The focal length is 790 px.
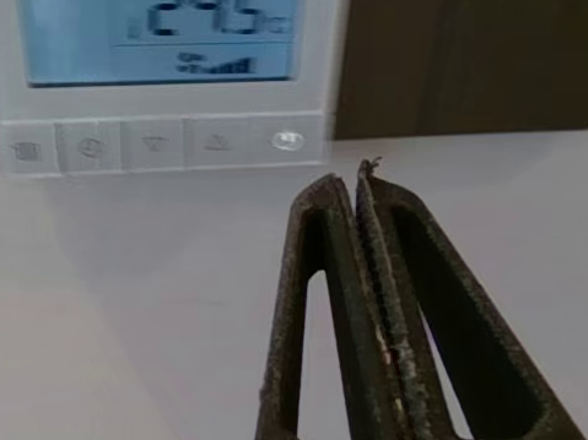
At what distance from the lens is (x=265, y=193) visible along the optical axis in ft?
0.799

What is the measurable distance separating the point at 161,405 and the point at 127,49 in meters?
0.137

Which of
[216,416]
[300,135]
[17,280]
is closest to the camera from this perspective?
[300,135]

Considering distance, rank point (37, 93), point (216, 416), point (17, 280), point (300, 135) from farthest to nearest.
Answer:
point (216, 416), point (17, 280), point (300, 135), point (37, 93)

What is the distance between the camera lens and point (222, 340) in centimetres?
27.1

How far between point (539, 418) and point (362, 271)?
1.19 inches

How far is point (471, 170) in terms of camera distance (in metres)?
0.260

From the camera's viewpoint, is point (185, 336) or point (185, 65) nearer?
point (185, 65)

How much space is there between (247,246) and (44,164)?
0.072 metres

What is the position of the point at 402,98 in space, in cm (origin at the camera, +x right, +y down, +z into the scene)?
(3.0, -3.5, 23.0)

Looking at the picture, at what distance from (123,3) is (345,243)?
10.9cm

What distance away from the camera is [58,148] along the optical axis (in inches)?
8.27

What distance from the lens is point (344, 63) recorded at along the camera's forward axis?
0.218 metres

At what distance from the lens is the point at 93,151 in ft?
0.698

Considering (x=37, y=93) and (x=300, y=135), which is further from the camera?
(x=300, y=135)

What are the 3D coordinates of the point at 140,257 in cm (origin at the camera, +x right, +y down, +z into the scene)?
(-4.9, 1.2, 25.0)

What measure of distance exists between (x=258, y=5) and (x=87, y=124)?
54mm

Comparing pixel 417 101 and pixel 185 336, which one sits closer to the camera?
pixel 417 101

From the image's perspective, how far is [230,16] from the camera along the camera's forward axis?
199 millimetres

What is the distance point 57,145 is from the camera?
209 mm

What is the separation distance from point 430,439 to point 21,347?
205 mm

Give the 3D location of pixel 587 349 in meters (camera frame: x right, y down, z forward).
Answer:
(0.115, 0.052, 0.317)

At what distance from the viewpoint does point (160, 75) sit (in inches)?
8.04
